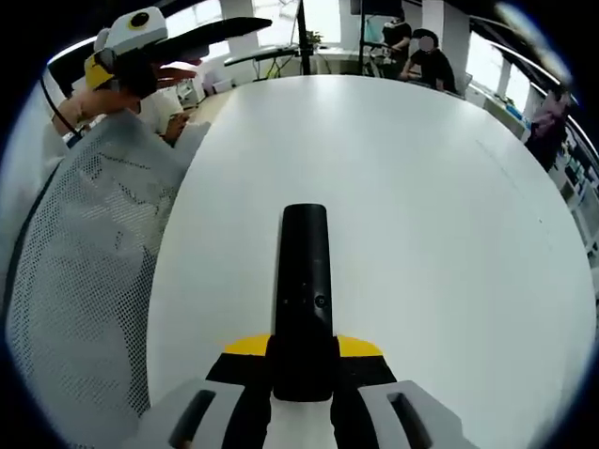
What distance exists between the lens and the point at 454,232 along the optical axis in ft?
0.530

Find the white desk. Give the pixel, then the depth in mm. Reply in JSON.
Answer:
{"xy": [441, 215], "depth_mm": 175}

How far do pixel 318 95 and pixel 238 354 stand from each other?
0.491 meters

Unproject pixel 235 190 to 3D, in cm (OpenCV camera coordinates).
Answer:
(-7.2, -4.0, 21.5)

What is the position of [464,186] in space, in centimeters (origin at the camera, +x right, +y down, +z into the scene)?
(22.6, -5.8, 20.0)

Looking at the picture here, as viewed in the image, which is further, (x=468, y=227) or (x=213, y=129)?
(x=213, y=129)

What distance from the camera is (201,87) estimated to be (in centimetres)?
267.6

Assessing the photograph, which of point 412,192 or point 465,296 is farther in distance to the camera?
point 412,192

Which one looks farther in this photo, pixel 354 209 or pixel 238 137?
pixel 238 137

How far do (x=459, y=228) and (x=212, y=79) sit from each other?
4079mm

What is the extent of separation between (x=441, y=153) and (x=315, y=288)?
29.5cm

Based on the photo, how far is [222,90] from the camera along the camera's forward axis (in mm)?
2844

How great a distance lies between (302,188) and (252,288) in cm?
11.4

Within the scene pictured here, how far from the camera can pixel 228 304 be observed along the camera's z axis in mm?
141

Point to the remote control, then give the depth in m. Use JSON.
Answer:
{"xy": [303, 281], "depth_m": 0.129}

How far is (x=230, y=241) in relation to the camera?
0.575 feet

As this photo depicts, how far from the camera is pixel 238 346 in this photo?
0.275ft

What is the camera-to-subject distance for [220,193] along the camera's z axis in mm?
214

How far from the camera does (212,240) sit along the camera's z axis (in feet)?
0.582
